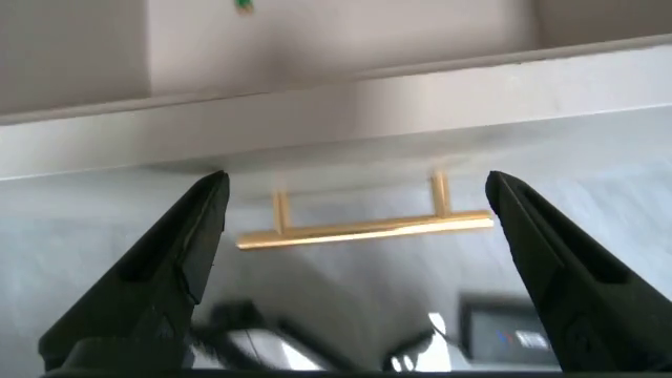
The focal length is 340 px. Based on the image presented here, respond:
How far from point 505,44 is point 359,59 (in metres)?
0.125

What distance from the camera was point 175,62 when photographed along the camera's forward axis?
0.993 ft

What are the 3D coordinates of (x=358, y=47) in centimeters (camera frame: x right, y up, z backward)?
(2.1, 12.3, -29.9)

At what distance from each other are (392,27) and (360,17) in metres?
0.029

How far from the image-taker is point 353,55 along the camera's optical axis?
0.981 ft

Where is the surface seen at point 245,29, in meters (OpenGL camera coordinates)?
(-0.080, 0.142, -0.305)

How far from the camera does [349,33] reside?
300 millimetres

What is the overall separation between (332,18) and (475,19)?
0.124 metres

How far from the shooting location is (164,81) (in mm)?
301

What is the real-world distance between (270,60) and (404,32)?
0.120 m

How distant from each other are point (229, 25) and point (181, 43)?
0.150 feet

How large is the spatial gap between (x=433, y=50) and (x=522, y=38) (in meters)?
0.075

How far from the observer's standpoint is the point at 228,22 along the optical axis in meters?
0.306

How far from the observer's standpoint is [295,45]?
30.2cm

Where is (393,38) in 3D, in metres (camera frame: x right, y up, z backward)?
(0.051, 0.131, -0.298)

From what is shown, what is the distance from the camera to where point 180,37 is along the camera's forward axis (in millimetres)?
305

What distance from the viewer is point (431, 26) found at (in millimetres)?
297

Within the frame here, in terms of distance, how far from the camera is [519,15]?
0.962ft
